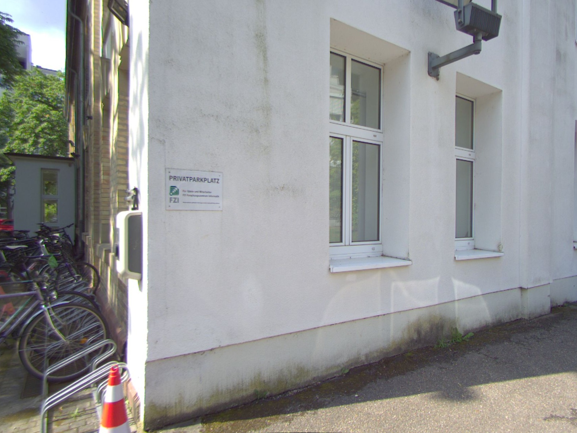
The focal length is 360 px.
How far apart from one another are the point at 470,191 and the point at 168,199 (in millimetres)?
4338

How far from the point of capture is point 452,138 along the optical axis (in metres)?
4.29

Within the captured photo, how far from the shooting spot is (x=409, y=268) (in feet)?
12.6

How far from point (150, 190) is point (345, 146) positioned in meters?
4.69

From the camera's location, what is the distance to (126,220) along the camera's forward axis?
9349mm

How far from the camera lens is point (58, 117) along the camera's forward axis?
30134 millimetres

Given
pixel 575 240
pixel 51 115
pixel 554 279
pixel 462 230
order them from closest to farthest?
pixel 462 230 < pixel 554 279 < pixel 575 240 < pixel 51 115

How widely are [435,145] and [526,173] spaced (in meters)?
2.09

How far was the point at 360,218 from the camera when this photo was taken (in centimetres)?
346

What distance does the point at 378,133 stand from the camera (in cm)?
359

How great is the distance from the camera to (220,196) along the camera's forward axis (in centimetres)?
348

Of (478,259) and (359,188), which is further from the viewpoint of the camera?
(478,259)

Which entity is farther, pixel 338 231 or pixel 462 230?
pixel 462 230

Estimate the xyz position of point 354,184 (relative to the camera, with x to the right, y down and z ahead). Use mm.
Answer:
(643, -300, 3428)

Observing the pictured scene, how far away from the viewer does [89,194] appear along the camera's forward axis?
1559 centimetres

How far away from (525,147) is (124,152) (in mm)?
9004

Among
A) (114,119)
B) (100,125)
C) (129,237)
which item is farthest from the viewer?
(100,125)

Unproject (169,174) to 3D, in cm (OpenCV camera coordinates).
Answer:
(-183, -63, 560)

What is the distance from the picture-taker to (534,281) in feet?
18.2

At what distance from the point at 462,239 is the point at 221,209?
3.06 m

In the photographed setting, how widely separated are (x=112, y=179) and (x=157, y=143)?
5419 millimetres

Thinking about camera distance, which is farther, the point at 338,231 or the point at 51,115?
the point at 51,115

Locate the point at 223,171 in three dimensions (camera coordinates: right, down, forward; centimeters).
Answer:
(-61, -40, 338)
